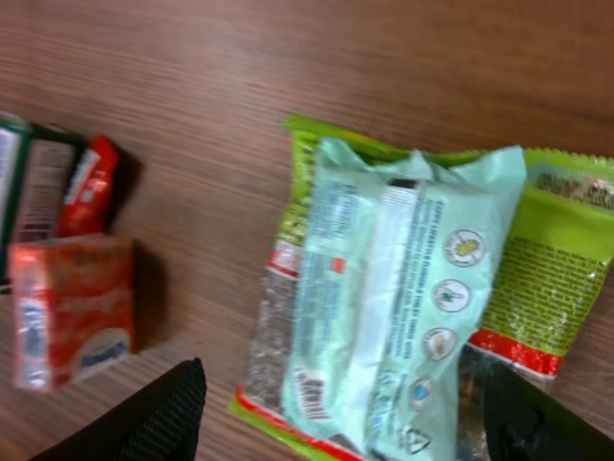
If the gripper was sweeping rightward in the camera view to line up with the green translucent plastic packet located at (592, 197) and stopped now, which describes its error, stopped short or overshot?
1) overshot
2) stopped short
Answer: 2
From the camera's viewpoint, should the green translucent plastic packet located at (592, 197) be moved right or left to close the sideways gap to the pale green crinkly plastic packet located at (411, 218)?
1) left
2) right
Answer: 1
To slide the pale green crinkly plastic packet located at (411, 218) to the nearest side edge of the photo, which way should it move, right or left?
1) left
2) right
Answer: 2
